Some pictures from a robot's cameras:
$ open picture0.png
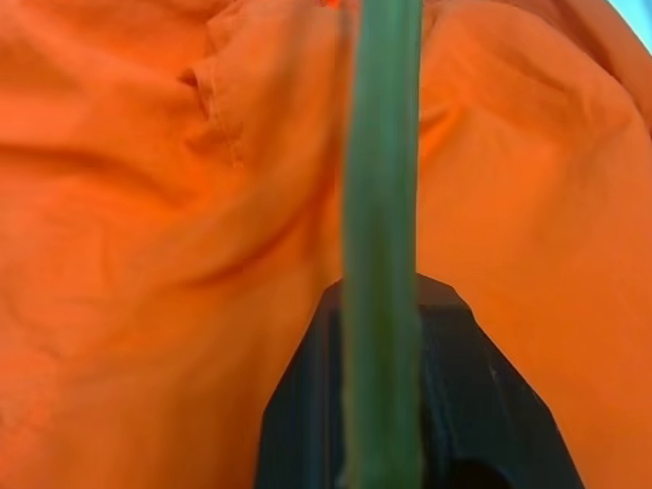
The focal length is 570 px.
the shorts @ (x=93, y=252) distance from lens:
17.5 cm
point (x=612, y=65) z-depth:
21.1 cm
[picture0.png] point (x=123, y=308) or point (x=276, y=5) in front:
Point (x=123, y=308)
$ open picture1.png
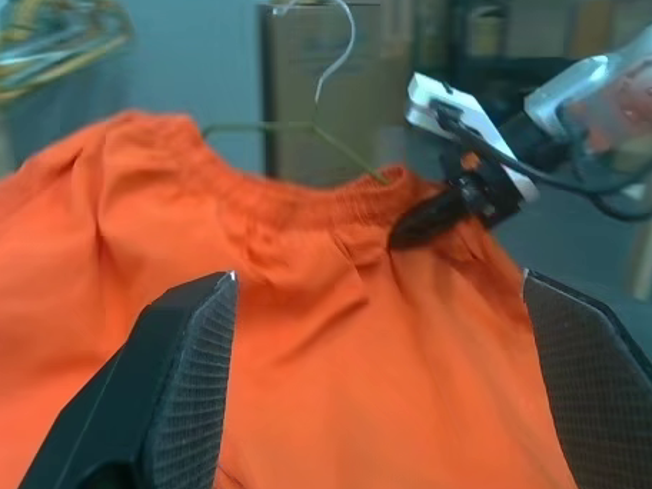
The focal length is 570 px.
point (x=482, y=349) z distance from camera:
36.8 cm
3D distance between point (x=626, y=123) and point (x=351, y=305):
21.4 cm
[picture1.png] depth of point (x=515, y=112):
39.4 cm
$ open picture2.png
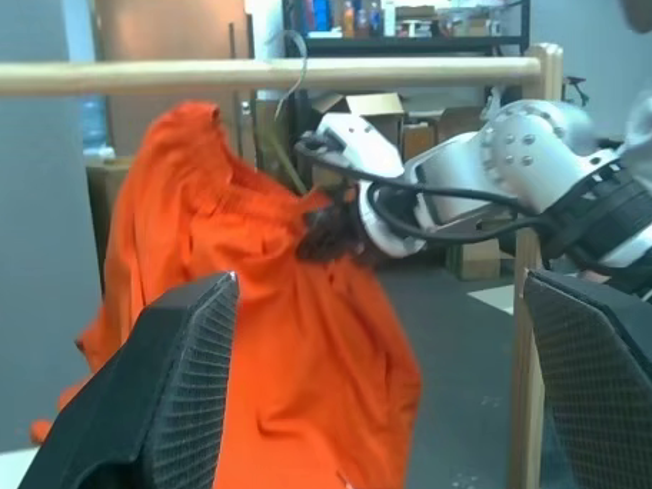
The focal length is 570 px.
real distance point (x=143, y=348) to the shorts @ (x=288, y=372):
38.3 cm
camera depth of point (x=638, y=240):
29.7 cm
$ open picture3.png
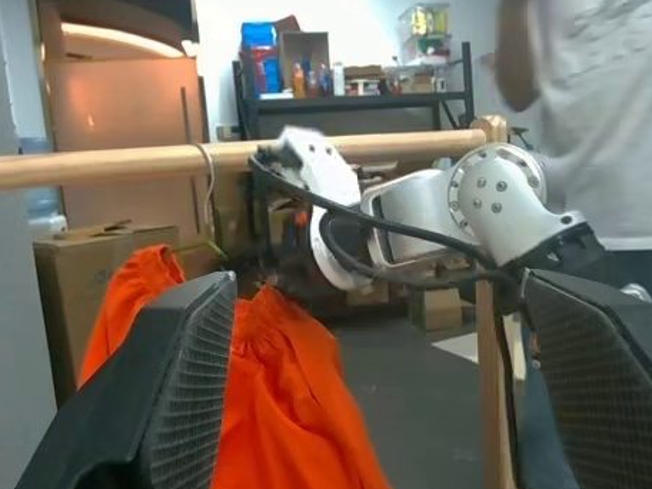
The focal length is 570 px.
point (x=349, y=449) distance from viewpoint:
38.1 cm
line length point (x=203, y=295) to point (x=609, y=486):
6.5 cm
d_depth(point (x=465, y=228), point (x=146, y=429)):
28.4 cm
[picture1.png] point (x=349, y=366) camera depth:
35.8 cm
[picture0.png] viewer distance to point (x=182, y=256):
16.8 cm
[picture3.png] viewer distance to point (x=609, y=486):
7.6 cm
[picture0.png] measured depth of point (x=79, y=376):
15.3 cm
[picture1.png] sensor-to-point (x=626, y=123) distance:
35.3 cm
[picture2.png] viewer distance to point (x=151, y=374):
7.0 cm
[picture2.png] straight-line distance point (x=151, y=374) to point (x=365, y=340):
38.4 cm
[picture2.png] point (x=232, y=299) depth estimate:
10.4 cm
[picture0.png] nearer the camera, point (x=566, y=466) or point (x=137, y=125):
Point (x=566, y=466)
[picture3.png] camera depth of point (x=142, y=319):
8.2 cm
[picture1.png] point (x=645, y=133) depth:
35.4 cm
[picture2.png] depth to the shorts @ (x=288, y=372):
44.7 cm
